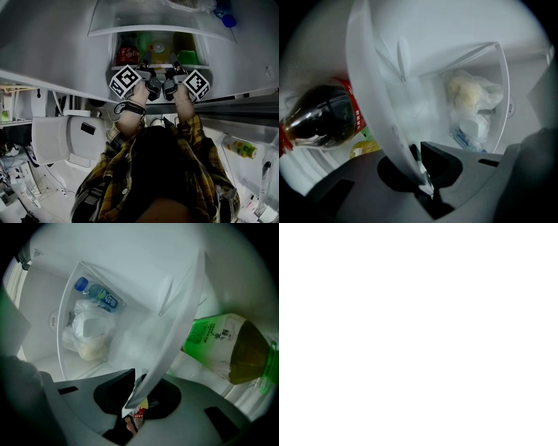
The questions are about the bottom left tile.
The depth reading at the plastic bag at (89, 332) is 201 mm.
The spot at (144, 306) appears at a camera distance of 293 mm.
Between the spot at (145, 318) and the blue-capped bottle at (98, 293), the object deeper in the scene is the spot at (145, 318).
